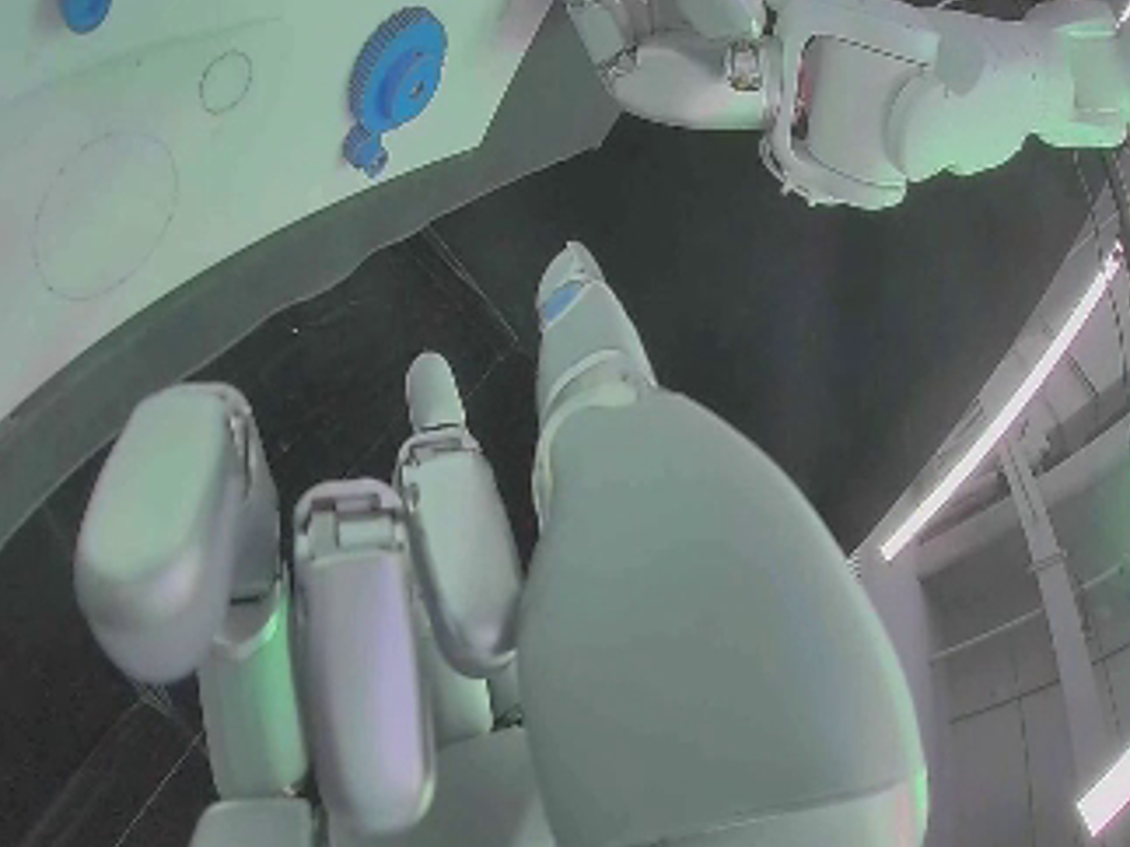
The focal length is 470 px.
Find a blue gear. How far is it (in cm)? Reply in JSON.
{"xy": [397, 75], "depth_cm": 20.2}
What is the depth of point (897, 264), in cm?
91.0
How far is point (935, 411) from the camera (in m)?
1.01
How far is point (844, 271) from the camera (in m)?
0.94
